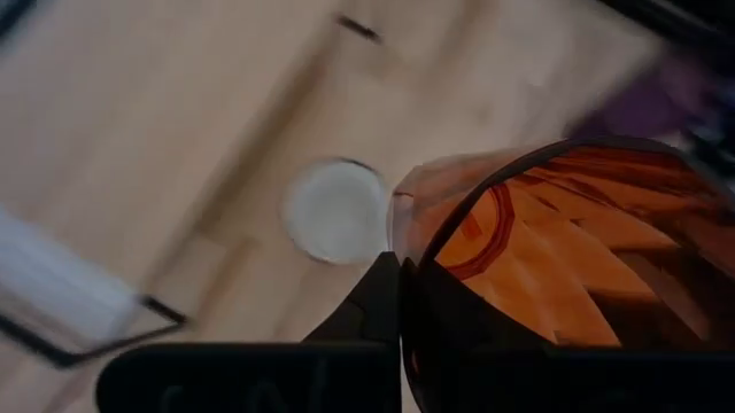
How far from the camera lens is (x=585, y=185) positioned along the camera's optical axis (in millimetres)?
136

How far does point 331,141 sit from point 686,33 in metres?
0.497

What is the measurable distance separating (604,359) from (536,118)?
49.3 cm

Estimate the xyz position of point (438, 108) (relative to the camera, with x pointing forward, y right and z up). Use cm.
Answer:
(46.3, 8.4, 12.7)

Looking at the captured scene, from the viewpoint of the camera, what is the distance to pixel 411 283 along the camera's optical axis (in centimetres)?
8.8

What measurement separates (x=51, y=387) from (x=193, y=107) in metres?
0.334

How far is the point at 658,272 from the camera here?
0.407 ft

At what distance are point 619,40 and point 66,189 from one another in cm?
70.9

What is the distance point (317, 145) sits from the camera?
444 millimetres

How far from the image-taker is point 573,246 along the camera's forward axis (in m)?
0.139

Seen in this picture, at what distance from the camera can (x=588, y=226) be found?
0.138m

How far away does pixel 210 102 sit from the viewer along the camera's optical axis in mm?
442

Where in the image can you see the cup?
[551, 275]

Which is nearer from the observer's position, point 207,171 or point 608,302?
point 608,302

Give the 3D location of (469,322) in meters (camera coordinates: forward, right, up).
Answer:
(0.065, 0.017, -0.020)

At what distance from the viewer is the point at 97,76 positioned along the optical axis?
33.4cm

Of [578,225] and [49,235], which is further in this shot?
[49,235]

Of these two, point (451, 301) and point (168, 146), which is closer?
point (451, 301)
